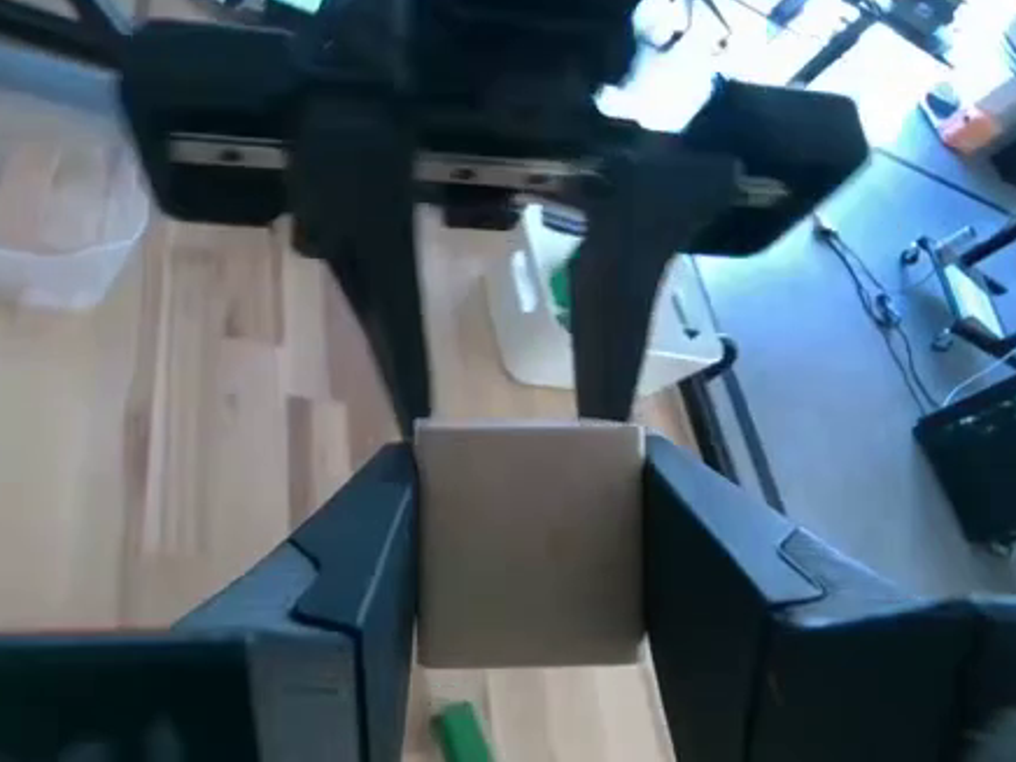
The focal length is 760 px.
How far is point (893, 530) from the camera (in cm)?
241.3
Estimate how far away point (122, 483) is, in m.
0.442
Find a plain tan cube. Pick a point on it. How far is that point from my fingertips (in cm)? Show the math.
Where the fingertips would meet: pixel (519, 471), depth ≈ 10.9 cm
Plain tan cube: pixel (532, 483), depth ≈ 9.5 cm
Ahead = object depth - fingertip depth = 9.5 - 10.9 = -1.4 cm
Right of the fingertips ≈ 0.0 cm
Down from the fingertips ≈ -0.1 cm
Straight-line distance = √(ahead² + right² + down²) = √((-1.4)² + 0.0² + (-0.1)²) = 1.4 cm
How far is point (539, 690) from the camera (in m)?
0.510
